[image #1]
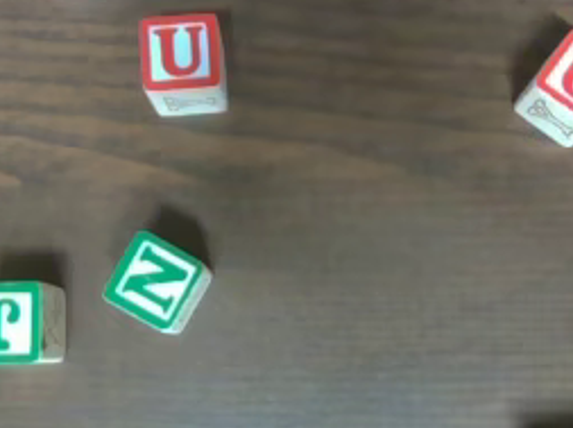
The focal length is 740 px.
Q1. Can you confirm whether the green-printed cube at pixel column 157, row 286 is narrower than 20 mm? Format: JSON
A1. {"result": false}

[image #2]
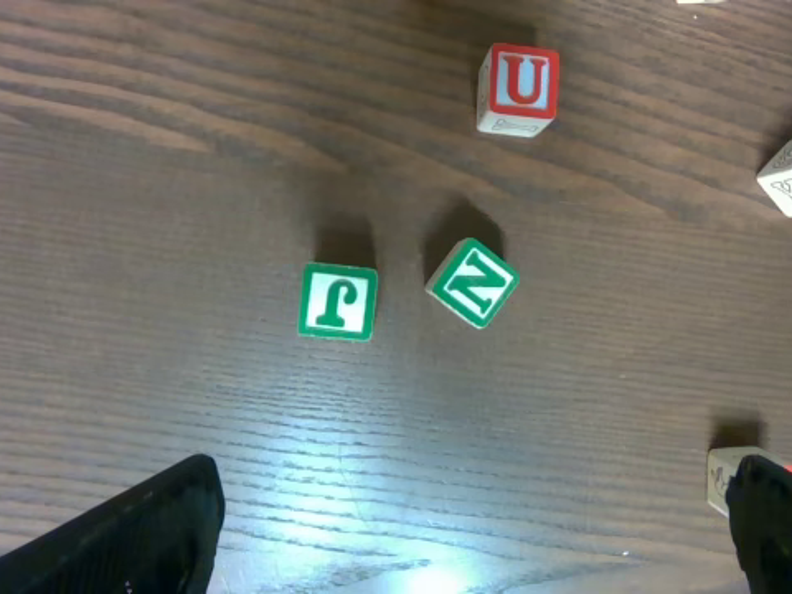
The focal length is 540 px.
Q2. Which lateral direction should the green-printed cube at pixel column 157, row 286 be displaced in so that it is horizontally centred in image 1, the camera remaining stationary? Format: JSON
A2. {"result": "right"}

